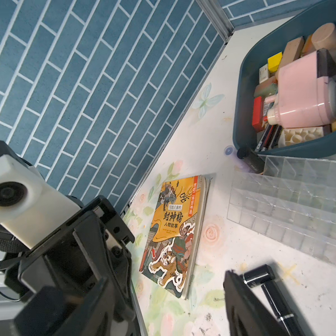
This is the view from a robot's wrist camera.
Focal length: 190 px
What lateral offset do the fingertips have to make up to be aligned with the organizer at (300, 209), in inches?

To line the gripper up with the organizer at (300, 209), it needs to move 7.6 inches to the right.

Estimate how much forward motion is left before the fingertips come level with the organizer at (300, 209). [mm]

In the gripper's forward direction, the gap from the tips to the organizer at (300, 209) measures 160 millimeters.

